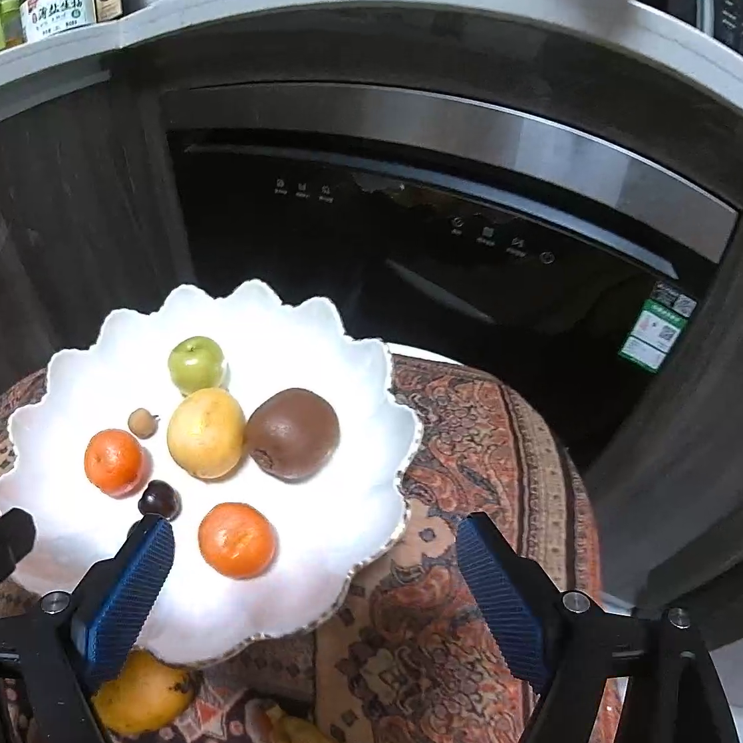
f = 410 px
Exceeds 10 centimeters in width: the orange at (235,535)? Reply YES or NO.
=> NO.
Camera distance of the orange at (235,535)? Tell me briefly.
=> The camera is 22.7 centimeters from the orange at (235,535).
